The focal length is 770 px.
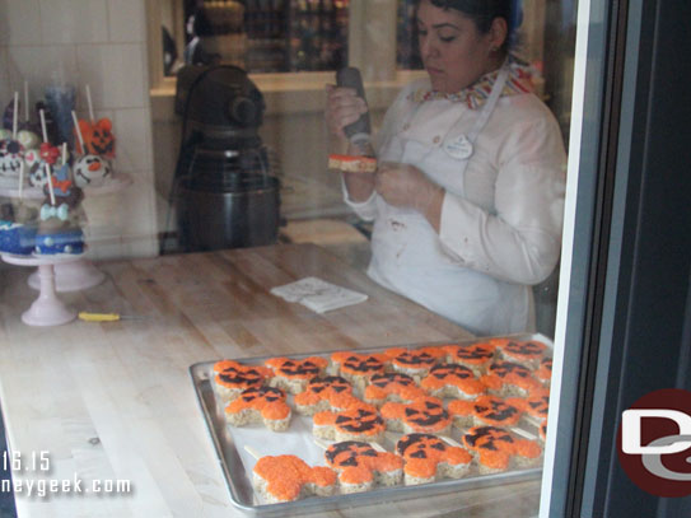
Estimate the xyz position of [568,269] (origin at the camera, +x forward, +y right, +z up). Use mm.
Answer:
(487, 142, -6)

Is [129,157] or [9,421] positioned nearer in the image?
[9,421]

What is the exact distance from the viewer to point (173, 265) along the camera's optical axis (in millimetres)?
1452

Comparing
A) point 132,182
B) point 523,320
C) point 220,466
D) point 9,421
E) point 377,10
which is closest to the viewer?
point 9,421

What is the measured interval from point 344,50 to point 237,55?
0.27 m

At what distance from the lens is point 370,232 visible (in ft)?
5.09

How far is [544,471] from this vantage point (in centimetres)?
54

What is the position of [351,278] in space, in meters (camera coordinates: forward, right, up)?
(1.41, 0.01, -0.04)

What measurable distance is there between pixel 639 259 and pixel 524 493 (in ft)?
0.82

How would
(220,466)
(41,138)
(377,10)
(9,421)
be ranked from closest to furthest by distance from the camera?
(9,421) < (220,466) < (41,138) < (377,10)

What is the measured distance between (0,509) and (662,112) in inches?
18.8

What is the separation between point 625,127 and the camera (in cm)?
44

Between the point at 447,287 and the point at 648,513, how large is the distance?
83 cm

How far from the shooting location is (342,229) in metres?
1.67

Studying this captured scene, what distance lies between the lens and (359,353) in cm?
102

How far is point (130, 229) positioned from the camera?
1475 mm

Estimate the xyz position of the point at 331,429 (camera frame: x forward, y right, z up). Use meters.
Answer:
(0.81, -0.01, -0.18)

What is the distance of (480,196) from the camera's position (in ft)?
4.22

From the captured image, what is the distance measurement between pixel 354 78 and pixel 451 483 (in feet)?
3.31

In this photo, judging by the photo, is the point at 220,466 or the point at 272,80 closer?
the point at 220,466

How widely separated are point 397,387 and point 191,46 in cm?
120

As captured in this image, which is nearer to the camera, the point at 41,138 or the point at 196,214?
the point at 41,138

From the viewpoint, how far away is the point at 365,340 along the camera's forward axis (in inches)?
43.5
